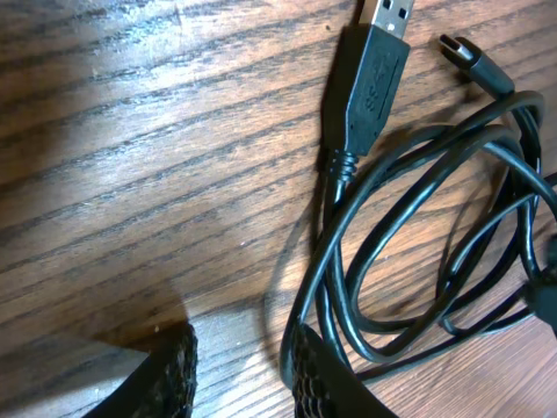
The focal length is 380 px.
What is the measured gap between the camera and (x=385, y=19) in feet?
0.296

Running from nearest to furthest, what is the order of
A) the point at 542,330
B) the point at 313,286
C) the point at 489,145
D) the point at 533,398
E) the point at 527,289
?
the point at 313,286, the point at 489,145, the point at 527,289, the point at 542,330, the point at 533,398

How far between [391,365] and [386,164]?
0.297 feet

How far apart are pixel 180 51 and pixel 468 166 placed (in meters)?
0.112

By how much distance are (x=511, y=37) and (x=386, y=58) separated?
6.7cm

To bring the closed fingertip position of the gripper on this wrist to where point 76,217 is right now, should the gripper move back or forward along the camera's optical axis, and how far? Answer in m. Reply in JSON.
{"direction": "back", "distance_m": 0.025}

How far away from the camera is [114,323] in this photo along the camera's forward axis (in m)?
0.082

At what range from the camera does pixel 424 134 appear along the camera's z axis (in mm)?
112

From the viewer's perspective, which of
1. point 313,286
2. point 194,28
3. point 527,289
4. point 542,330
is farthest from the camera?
point 542,330

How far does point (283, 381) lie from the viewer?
4.59 inches

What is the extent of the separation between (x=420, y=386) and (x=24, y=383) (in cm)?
16.8

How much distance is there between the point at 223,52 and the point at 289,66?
0.055 ft

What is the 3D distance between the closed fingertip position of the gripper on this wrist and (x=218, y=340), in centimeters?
1.0

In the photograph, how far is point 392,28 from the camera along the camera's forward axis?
0.302 feet

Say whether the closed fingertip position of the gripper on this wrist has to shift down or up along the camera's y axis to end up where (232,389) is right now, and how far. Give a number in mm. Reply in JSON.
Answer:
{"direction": "down", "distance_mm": 20}

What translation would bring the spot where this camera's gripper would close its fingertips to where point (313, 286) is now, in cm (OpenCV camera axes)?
(1.8, -1.3, 0.6)

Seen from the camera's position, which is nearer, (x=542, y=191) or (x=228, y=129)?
(x=228, y=129)

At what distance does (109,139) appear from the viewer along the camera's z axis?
6.9cm

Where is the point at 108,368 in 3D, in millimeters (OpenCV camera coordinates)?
(-40, 37, 85)

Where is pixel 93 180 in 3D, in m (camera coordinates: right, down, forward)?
(-0.036, -0.005, 0.070)

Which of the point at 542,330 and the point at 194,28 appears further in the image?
the point at 542,330

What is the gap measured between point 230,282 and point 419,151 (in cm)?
6.5

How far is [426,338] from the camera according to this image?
0.168m

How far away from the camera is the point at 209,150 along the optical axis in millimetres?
81

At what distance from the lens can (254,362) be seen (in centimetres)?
11.2

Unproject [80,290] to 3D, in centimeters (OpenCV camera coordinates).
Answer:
(-4.1, 1.7, 7.5)

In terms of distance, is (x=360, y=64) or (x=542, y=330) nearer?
(x=360, y=64)
